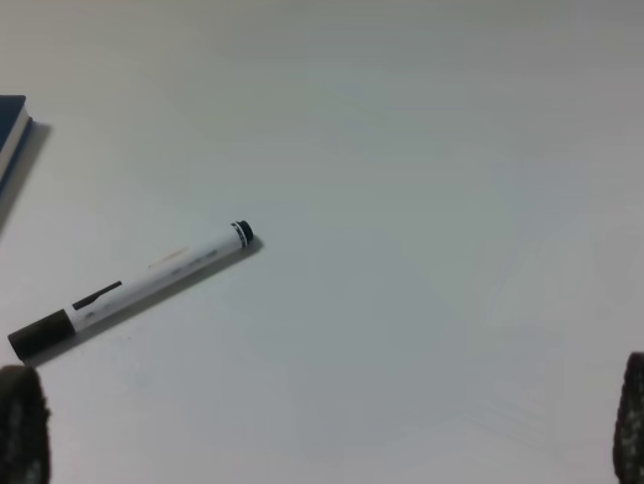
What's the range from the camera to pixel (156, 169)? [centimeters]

about 48.2 centimeters

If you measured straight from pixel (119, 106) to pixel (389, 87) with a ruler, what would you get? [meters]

about 0.194 meters

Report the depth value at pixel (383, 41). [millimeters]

about 575 millimeters

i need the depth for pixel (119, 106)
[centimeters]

about 52.1 centimeters

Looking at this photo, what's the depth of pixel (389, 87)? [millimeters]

about 539 millimeters

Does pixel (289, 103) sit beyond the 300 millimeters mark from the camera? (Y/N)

Y

